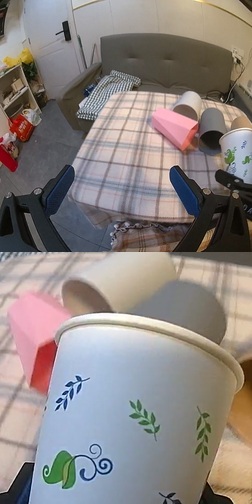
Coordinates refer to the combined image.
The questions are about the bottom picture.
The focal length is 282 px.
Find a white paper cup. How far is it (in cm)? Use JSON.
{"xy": [129, 454], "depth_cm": 7.3}
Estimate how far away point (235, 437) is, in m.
0.20
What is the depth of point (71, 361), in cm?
8.4
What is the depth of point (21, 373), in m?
0.25
